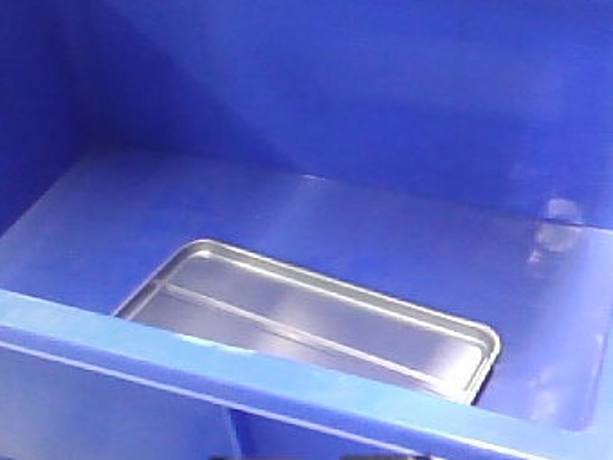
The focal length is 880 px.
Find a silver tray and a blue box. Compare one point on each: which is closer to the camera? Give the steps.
Silver tray: pixel (307, 322), depth ≈ 56.0 cm
Blue box: pixel (168, 368), depth ≈ 32.1 cm
Depths: 32.1 < 56.0
Closer to the camera: blue box
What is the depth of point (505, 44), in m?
0.543
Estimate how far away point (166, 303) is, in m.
0.586
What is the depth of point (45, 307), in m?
0.348
